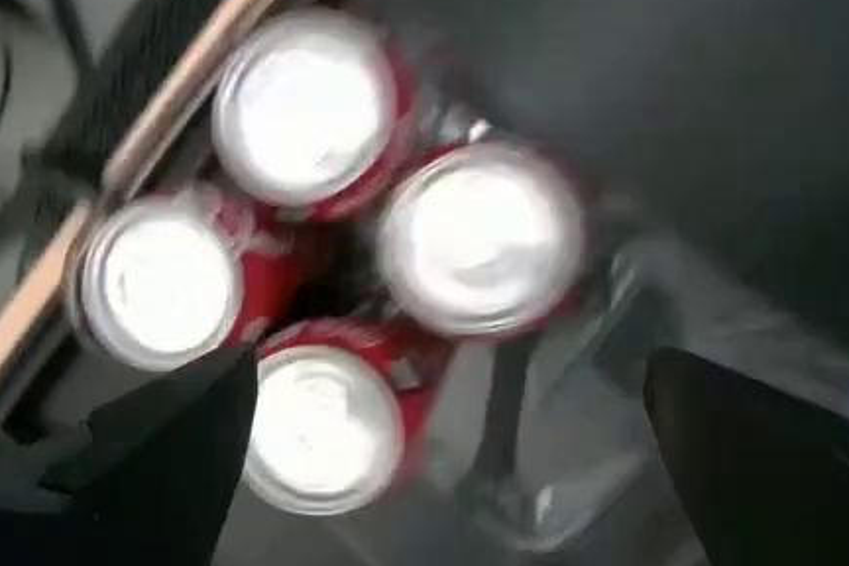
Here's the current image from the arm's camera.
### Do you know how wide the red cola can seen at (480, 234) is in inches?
2 inches

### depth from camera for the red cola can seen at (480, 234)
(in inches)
7 inches

